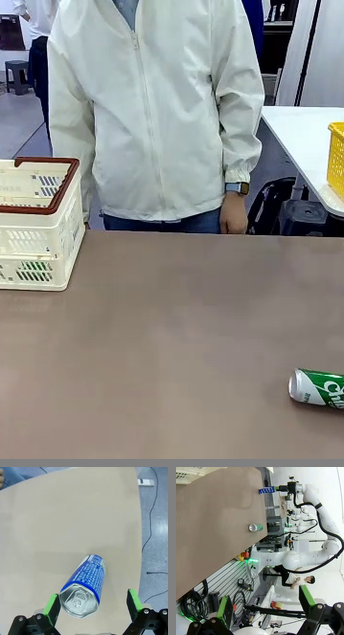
> Measure how much further back the blue can near [266, 490] is relative to the green can near [255, 527]. Answer in cm. Format: JSON
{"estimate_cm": 12.9}
> I'd like to know which is nearer the camera: point [250, 627] or point [338, 576]. Format: JSON
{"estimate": "point [250, 627]"}
> From where this photo was taken, how far away is point [266, 574] in cm? Format: JSON
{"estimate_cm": 343.7}
> Is point [209, 547] less than 30 cm out from the lens? Format: JSON
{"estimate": false}
> what depth is point [221, 562] at
Answer in cm. Format: JSON
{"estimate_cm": 53.7}
> Can you tell how far point [253, 532] is from the camera in cm? Format: JSON
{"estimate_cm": 85.5}
> depth of point [224, 523]
Answer in cm. Format: JSON
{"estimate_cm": 55.9}
